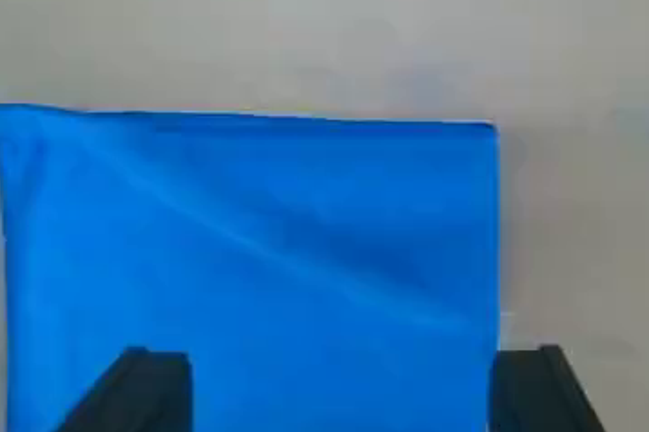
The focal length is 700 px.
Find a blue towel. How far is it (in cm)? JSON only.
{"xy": [314, 258], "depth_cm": 54.7}
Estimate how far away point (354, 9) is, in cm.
52.7
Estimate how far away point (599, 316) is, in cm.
56.7
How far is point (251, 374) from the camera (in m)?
0.556
